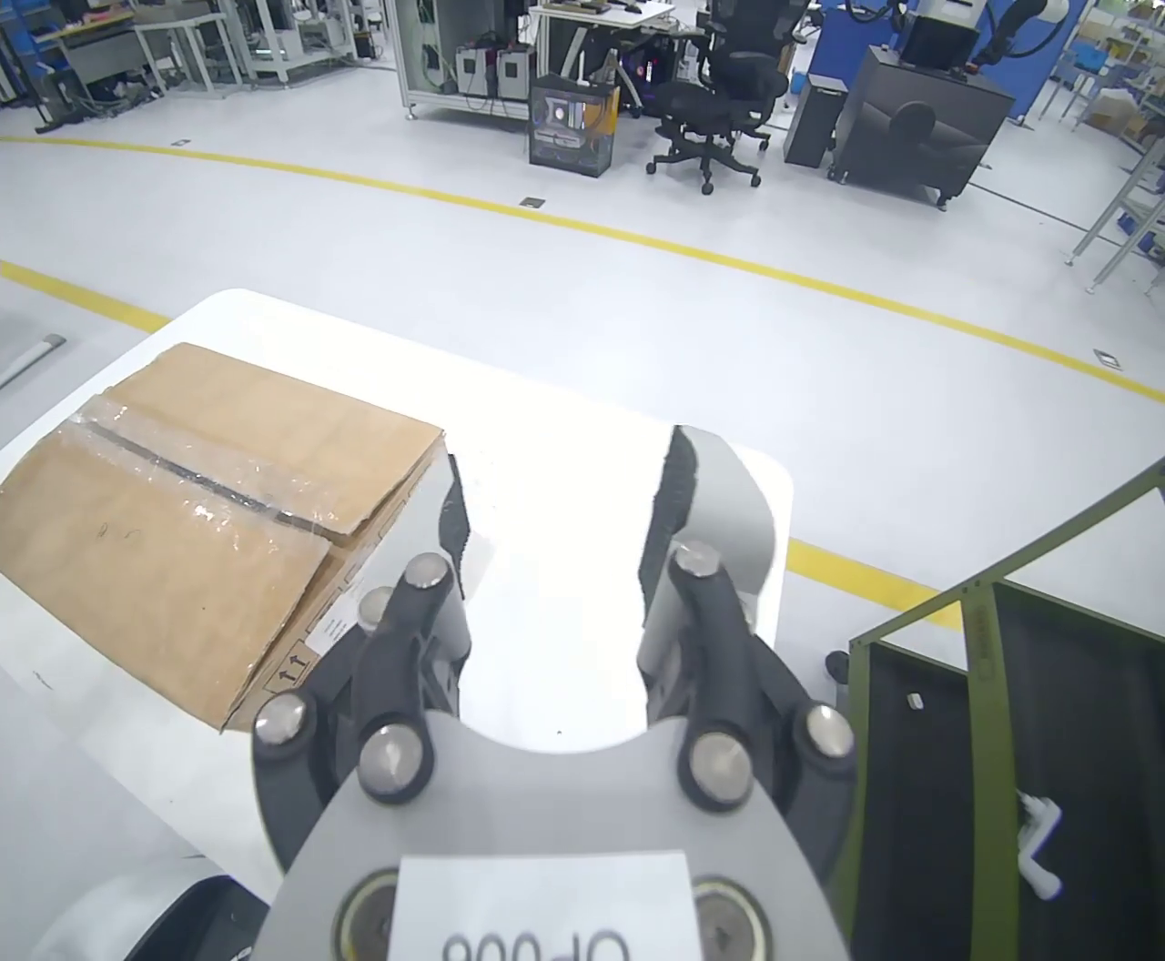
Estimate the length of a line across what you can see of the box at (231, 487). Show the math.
Real size ≈ 23.9 cm
Edges: (100, 651), (313, 386)
Size in the image = √((313 − 100)² + (651 − 386)²) = 340 px
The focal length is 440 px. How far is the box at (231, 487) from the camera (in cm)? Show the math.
Depth = focal length × real size / size in the image = 440 × 23.9 / 340 = 30.9 cm
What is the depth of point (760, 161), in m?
2.76
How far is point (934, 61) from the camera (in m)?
2.17
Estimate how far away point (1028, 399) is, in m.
1.56
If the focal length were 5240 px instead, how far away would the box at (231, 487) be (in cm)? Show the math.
Depth = focal length × real size / size in the image = 5240 × 23.9 / 340 = 368.3 cm
